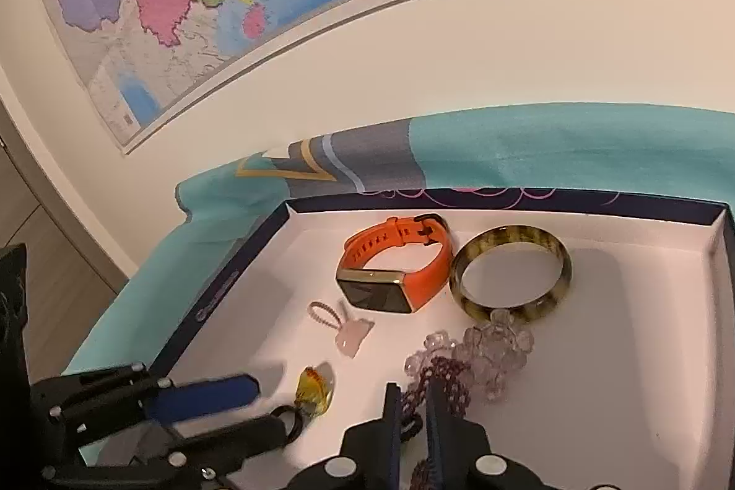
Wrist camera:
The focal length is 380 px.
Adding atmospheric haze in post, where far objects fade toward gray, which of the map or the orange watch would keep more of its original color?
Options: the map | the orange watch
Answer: the orange watch
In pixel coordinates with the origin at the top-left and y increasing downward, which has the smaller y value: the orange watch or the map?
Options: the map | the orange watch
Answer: the map
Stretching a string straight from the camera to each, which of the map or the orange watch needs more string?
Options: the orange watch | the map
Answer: the map
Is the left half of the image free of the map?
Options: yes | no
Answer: no
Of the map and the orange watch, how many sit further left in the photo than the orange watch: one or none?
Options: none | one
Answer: one
